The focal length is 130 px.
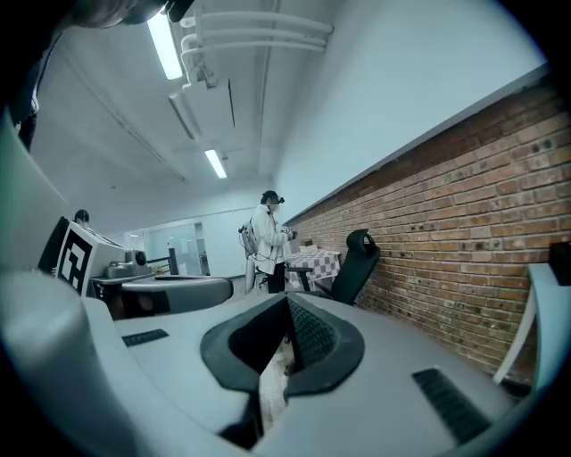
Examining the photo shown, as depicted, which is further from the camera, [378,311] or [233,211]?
[233,211]

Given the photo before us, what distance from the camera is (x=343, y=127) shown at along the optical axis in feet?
3.023

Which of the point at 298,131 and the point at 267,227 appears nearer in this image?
the point at 267,227

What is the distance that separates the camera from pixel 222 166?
2789 millimetres

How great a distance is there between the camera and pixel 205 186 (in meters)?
3.856

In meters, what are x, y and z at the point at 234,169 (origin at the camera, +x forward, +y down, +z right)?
(3.548, -1.647, -1.544)

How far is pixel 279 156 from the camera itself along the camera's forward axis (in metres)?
3.015

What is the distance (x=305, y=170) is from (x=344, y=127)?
928mm

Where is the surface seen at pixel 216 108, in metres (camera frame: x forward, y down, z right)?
(1.298, -1.545, -0.936)

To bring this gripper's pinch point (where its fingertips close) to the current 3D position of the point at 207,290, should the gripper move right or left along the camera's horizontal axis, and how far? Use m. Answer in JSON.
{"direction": "left", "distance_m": 0.068}

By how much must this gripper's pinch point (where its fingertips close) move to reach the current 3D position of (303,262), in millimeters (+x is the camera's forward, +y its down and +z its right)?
(1329, 347, 181)

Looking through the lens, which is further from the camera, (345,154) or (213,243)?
(213,243)

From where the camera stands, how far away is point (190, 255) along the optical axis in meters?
3.651

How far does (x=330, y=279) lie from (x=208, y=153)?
3.108 meters

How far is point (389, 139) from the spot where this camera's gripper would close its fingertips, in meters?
0.964

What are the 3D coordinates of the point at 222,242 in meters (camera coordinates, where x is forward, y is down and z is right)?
(3.839, 0.486, -1.986)

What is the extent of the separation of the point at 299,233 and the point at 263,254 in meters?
1.564

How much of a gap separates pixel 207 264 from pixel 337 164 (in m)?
4.386

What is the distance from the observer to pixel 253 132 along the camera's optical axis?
231.6 centimetres

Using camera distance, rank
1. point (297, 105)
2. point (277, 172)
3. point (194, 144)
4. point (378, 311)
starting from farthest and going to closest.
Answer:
1. point (277, 172)
2. point (194, 144)
3. point (297, 105)
4. point (378, 311)

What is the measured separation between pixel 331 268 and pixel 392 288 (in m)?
0.709

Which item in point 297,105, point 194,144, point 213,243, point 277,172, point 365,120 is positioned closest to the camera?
point 365,120

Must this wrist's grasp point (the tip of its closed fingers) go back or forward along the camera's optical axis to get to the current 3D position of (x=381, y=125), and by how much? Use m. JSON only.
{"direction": "forward", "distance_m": 0.504}

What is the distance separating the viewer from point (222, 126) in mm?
1645

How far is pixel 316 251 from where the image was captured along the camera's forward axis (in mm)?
1975

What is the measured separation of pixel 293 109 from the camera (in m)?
1.721

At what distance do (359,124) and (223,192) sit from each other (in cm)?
411.5
